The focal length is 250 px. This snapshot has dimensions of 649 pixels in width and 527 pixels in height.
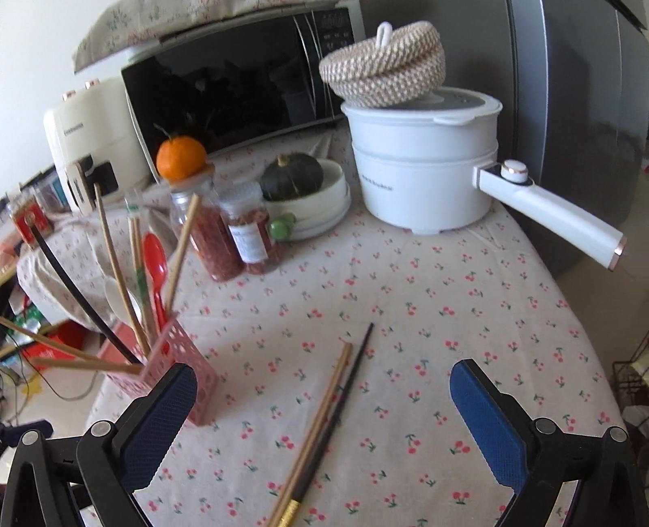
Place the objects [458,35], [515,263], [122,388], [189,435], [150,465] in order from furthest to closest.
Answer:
[458,35] → [515,263] → [189,435] → [122,388] → [150,465]

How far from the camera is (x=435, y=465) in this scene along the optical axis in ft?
0.64

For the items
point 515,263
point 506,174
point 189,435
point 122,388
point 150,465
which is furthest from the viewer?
point 515,263

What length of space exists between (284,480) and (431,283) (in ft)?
0.89

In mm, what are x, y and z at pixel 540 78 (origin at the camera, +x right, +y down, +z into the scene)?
(339, -307, 307)

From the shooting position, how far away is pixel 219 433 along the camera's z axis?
9.80 inches

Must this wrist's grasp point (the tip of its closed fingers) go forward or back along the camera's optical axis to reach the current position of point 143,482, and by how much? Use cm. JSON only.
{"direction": "back", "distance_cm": 7.1}

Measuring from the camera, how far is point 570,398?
195mm

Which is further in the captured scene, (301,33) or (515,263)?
(301,33)

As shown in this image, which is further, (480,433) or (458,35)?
(458,35)

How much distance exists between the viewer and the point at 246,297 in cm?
39.0

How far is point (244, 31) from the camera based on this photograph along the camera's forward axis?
1.308 feet

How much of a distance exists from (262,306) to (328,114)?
1.373 ft

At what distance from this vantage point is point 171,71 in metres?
0.40

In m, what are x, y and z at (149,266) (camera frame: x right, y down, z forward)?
(-0.150, -0.006, 0.224)

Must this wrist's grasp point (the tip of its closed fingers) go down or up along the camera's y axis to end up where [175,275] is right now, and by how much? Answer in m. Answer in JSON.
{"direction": "up", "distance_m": 0.034}

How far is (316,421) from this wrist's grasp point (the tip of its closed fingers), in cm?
15.3

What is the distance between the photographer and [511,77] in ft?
1.18

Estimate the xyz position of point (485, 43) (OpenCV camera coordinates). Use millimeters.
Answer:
(288, -413, 364)

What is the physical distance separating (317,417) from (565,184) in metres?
0.62

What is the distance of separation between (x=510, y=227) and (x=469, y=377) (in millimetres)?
400

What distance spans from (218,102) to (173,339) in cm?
45.1

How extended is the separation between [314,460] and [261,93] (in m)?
0.58

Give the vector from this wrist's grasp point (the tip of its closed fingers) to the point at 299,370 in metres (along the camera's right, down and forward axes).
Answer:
(-0.028, 0.063, 0.166)

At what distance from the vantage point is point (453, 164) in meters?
0.33

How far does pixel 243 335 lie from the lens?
0.34 metres
